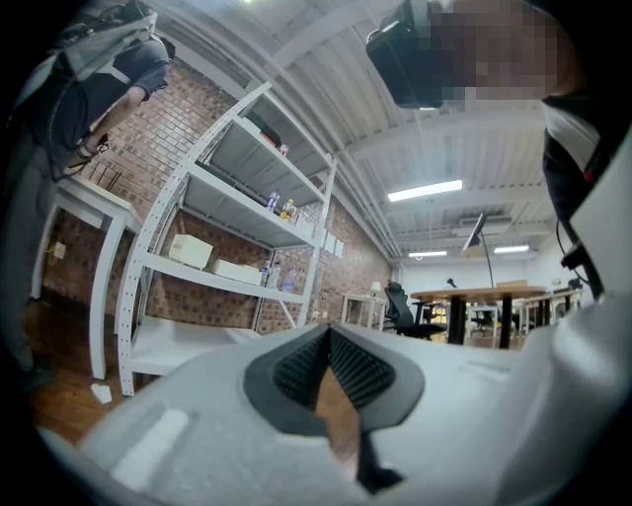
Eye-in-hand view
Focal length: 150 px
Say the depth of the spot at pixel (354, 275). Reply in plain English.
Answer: Its depth is about 286.9 cm.
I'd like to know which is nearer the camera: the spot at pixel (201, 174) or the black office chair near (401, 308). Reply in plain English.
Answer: Should be the spot at pixel (201, 174).
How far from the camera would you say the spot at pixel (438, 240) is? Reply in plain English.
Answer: About 349.9 cm from the camera.
